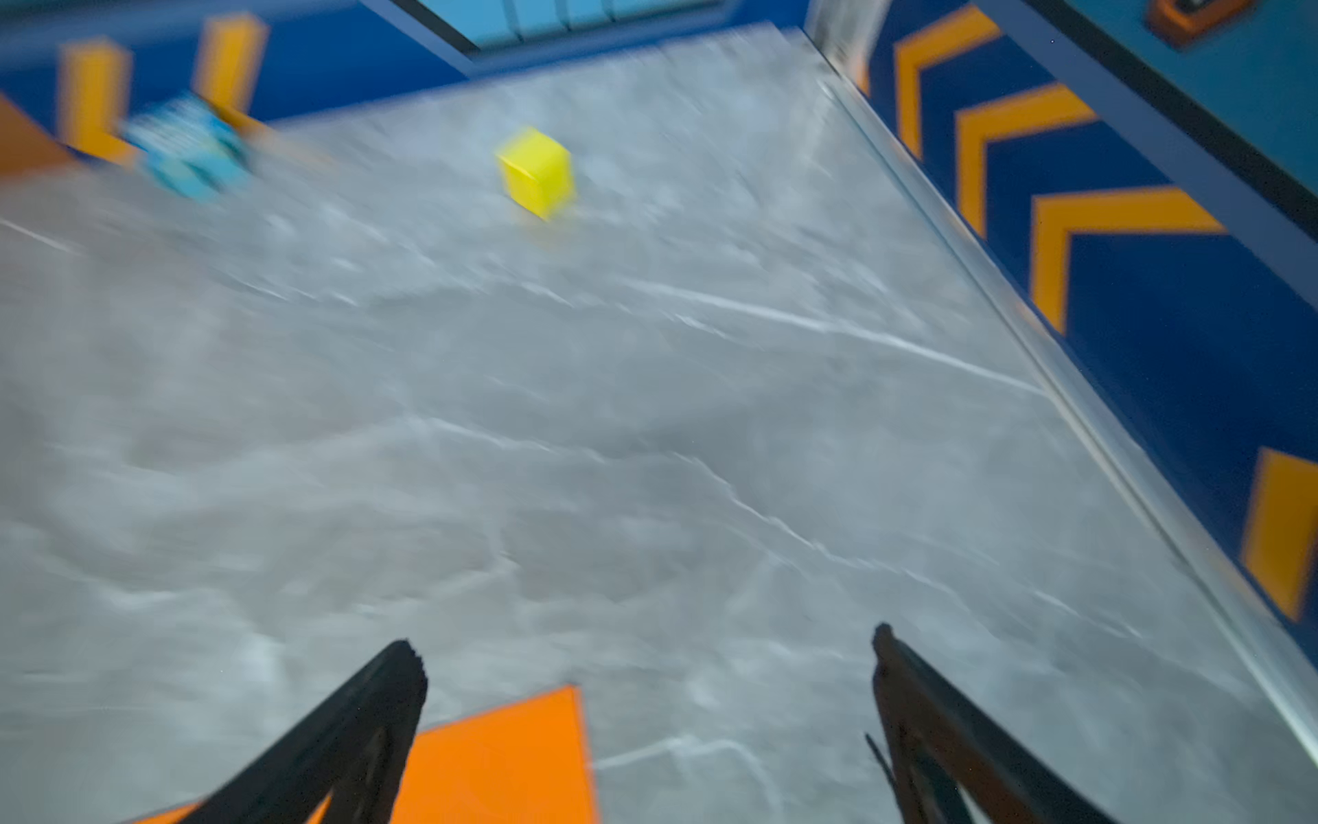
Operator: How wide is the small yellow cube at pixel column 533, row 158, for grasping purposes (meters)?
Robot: 0.043 m
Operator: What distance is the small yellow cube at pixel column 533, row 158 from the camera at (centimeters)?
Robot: 27.0 cm
